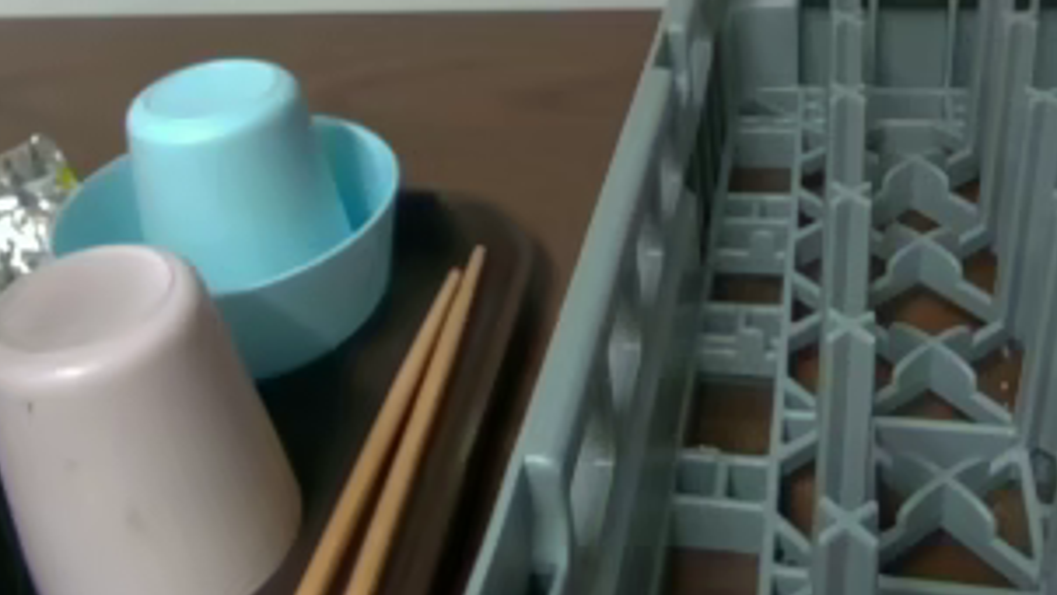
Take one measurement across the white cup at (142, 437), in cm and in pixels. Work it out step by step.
Physical size ≈ 6.0 cm
Endpoints: (9, 491), (253, 394)
Size in the image = √((253 − 9)² + (491 − 394)²) = 263 px
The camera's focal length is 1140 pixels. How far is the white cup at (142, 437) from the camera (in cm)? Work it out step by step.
Distance = focal length × physical size / size in the image = 1140 × 6.0 / 263 = 26.0 cm
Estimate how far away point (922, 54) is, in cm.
45.2
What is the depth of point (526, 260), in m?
0.418
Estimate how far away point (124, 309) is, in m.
0.271
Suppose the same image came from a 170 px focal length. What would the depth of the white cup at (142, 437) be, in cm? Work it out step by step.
Distance = focal length × physical size / size in the image = 170 × 6.0 / 263 = 3.9 cm
